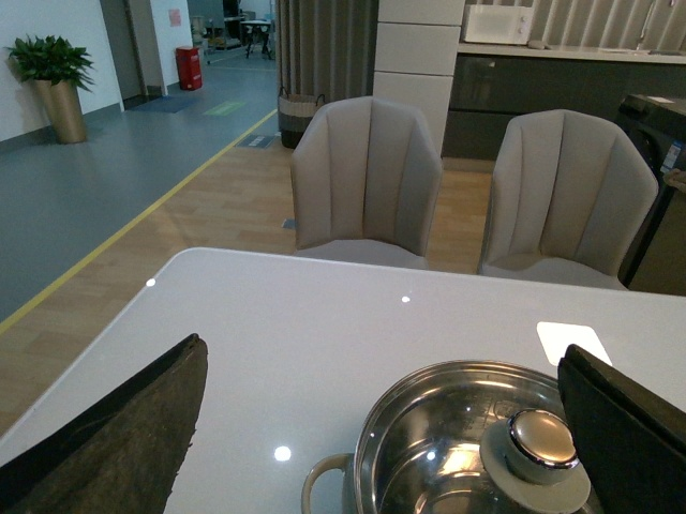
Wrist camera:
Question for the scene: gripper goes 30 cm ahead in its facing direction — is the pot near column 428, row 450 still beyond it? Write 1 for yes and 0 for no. 0
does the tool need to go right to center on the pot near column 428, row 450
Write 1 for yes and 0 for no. 1
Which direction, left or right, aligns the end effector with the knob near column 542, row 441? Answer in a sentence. Horizontally, the knob near column 542, row 441 is offset from the gripper to the right.
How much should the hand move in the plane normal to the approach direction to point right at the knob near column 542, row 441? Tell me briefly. Move 12 cm to the right and 16 cm down.
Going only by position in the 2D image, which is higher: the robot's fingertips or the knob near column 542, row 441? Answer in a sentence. In the 2D image, the robot's fingertips appear higher than the knob near column 542, row 441.
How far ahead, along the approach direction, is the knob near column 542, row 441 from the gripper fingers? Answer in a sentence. The approach-axis offset between the TCP and the knob near column 542, row 441 is 9 cm.
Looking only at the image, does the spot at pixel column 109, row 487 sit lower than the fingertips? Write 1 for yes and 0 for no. 1.
